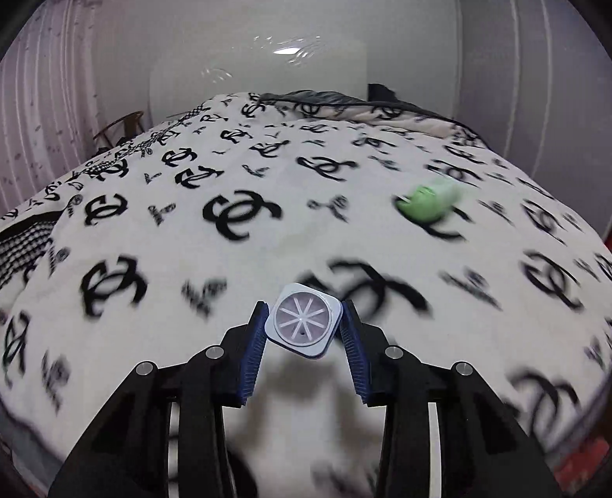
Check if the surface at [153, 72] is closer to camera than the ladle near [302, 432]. No ladle visible
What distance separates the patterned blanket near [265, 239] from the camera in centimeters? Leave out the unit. 25.7
